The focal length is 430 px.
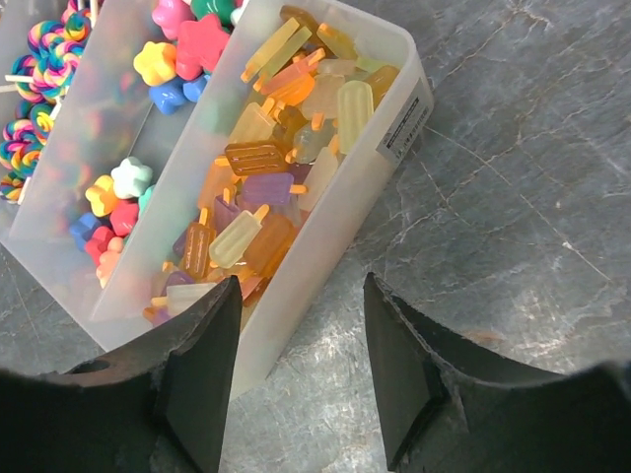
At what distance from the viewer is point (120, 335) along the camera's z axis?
20.2cm

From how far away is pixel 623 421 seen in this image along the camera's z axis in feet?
0.108

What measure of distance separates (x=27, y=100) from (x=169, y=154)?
0.096m

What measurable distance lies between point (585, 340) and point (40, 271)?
24.9cm

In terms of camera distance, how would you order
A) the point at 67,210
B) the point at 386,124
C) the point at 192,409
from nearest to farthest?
the point at 192,409, the point at 386,124, the point at 67,210

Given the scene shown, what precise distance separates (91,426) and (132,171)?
0.203m

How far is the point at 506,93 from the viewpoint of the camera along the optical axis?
7.10 inches

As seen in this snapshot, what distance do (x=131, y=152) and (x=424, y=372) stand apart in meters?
0.227

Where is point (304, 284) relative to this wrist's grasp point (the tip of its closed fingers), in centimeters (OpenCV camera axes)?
(0.0, 0.3, 3.6)

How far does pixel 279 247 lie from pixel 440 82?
103 mm

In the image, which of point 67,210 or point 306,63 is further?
point 67,210

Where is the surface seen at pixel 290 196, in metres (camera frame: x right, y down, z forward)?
(-0.011, -0.017, 0.183)

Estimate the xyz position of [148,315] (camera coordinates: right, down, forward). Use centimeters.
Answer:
(-8.4, 4.0, 21.3)

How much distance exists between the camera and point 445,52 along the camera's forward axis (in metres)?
0.190

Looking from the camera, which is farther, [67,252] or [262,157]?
[67,252]

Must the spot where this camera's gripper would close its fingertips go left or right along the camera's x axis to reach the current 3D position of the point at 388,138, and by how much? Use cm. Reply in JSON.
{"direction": "right", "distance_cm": 3.3}

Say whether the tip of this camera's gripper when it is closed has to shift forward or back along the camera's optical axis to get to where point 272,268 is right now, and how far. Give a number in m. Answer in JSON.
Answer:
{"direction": "forward", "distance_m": 0.038}

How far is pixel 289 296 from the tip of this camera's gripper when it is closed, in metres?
0.031

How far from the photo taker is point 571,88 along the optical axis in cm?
17.1

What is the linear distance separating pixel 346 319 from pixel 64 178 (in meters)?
0.166

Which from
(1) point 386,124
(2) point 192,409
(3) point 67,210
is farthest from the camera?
(3) point 67,210

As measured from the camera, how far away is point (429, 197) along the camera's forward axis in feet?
0.627

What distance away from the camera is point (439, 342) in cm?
8.8

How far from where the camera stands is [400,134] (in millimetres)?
173

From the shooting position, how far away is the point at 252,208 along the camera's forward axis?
190 mm

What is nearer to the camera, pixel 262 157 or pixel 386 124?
pixel 386 124

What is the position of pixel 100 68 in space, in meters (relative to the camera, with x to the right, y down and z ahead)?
(-0.106, -0.083, 0.207)
